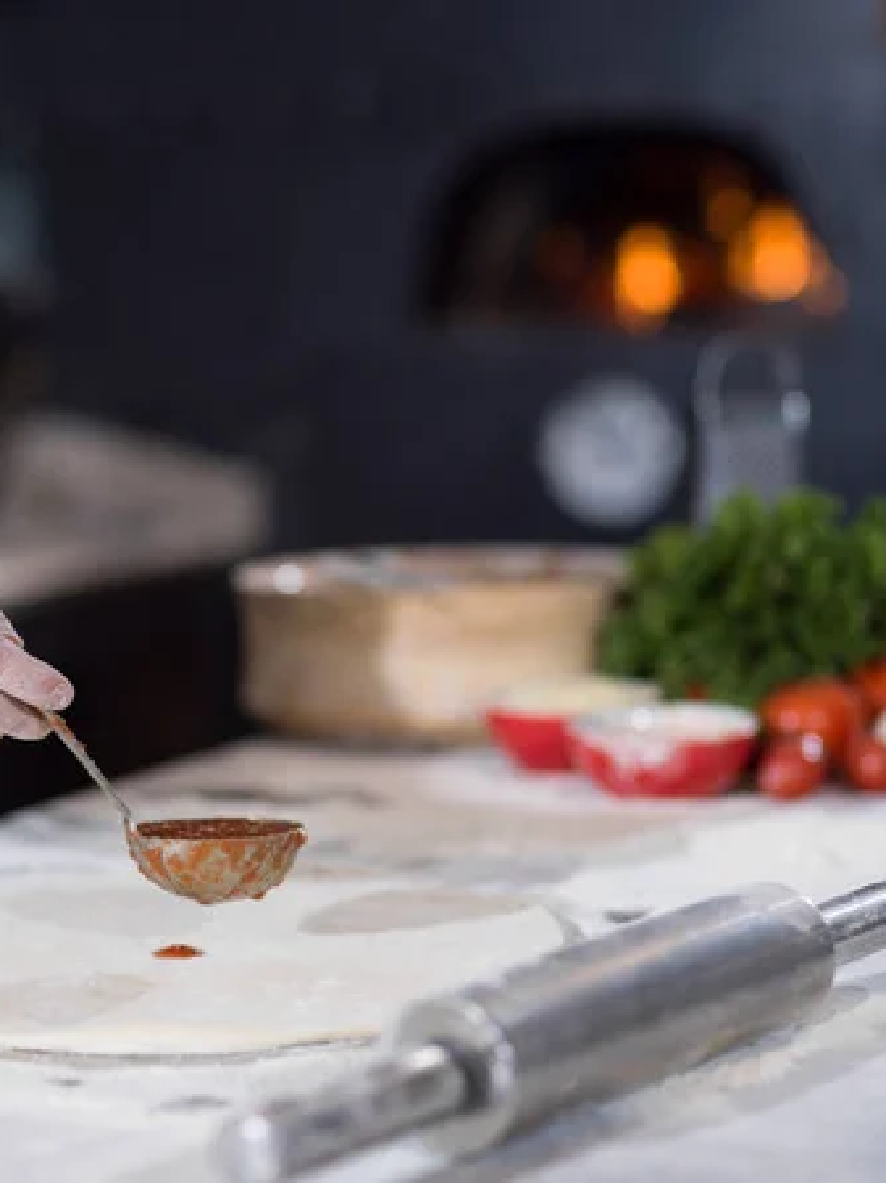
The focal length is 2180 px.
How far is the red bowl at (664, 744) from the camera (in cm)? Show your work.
Endpoints: (571, 746), (755, 746)
True span ≈ 15.8 cm
Span in pixels = 755 - 571 = 184 px
Distance from the camera = focal length * true span / span in pixels = 2180 * 15.8 / 184 = 187.2 cm
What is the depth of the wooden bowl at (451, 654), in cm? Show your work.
Endpoints: (233, 584), (622, 576)
True span ≈ 37.4 cm
Span in pixels = sqrt((622 - 233)^2 + (584 - 576)^2) = 389 px
Distance from the camera = focal length * true span / span in pixels = 2180 * 37.4 / 389 = 209.6 cm
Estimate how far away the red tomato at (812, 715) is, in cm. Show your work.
Endpoints: (760, 717), (863, 717)
True span ≈ 9.1 cm
Span in pixels = 863 - 760 = 103 px
Distance from the camera = focal length * true span / span in pixels = 2180 * 9.1 / 103 = 192.6 cm
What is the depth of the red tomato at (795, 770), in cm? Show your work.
Endpoints: (756, 769), (827, 768)
True span ≈ 6.2 cm
Span in pixels = sqrt((827 - 756)^2 + (769 - 768)^2) = 71 px
Distance from the camera = focal length * true span / span in pixels = 2180 * 6.2 / 71 = 190.4 cm
